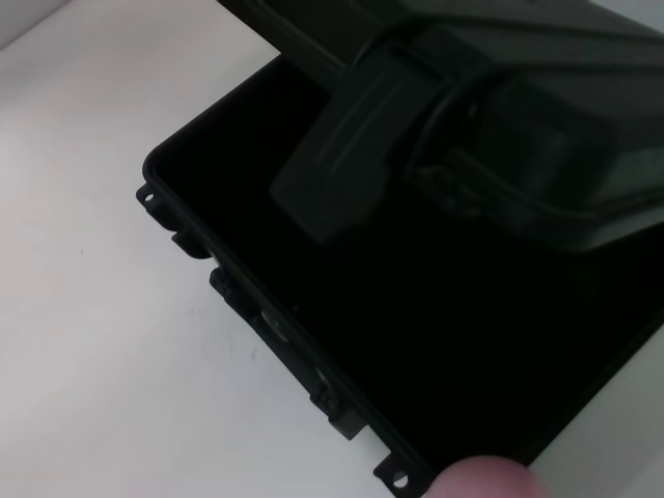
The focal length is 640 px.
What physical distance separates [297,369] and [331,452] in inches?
1.94

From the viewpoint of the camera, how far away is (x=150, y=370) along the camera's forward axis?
1.364 feet

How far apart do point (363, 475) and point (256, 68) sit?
0.348m

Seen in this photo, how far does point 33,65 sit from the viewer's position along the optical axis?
0.631 m

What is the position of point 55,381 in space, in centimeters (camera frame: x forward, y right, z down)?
(43.0, -17.2, 9.1)

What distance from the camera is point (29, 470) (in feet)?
1.319

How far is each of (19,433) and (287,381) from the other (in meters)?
0.180

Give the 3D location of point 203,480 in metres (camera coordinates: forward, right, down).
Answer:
(0.371, -0.064, 0.136)

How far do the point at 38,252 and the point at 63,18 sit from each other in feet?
0.953

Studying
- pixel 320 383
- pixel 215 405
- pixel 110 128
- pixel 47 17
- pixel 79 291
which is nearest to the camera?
pixel 320 383

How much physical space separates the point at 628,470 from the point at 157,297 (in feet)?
0.988

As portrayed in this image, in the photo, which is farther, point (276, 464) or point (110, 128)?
point (110, 128)

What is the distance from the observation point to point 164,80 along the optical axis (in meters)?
0.573

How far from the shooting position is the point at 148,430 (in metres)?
0.395

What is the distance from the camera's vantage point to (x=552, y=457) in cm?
33.5

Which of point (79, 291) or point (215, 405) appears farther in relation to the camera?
point (79, 291)

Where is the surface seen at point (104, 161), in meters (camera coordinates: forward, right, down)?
(0.535, -0.174, -0.068)

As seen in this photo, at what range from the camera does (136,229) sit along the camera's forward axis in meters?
0.484

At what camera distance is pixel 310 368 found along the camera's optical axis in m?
0.355

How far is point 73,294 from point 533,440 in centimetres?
33.9

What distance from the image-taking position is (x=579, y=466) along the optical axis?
32.9 centimetres

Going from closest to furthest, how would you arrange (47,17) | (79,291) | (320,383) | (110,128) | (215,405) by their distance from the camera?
(320,383), (215,405), (79,291), (110,128), (47,17)

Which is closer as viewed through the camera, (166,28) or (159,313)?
(159,313)
